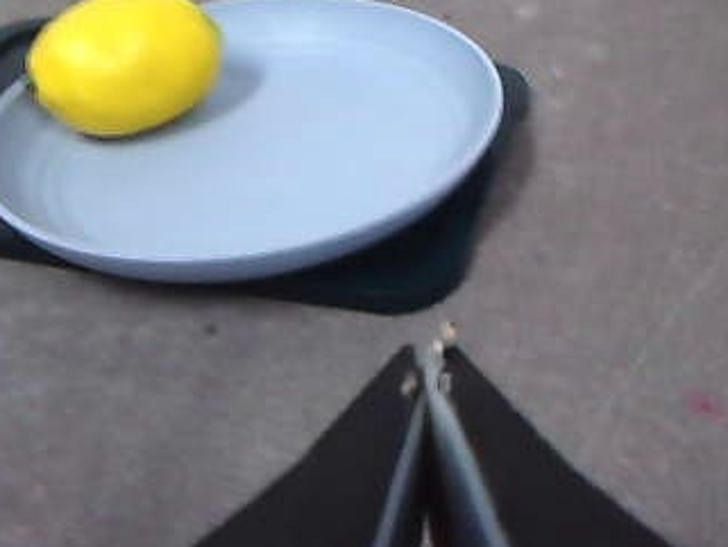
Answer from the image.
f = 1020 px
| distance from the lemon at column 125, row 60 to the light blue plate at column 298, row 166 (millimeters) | 77 |
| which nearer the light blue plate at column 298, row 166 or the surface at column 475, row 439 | surface at column 475, row 439 |
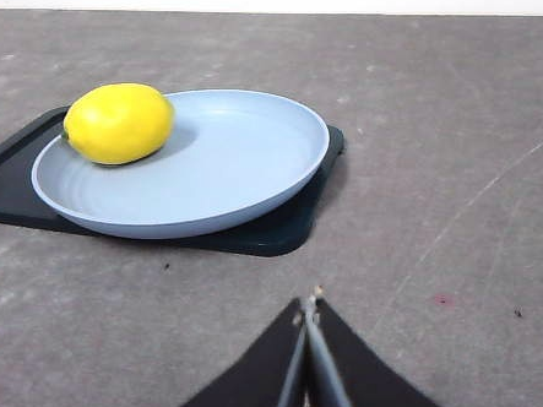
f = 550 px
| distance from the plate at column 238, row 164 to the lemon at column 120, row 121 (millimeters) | 85 |
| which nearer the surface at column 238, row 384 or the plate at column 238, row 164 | surface at column 238, row 384 |
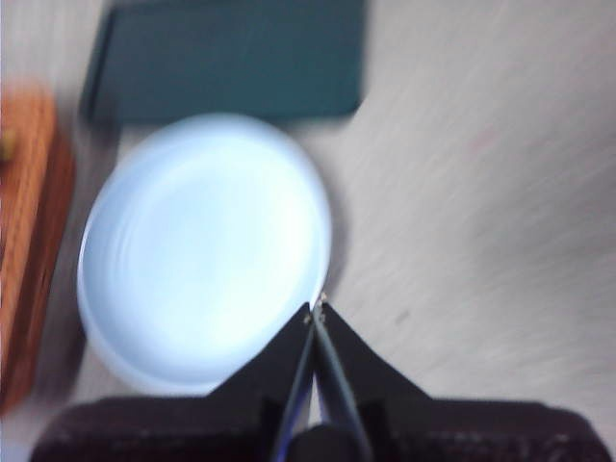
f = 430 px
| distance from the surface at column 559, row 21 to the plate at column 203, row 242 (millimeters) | 296 |
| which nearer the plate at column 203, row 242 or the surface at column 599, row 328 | surface at column 599, row 328 |
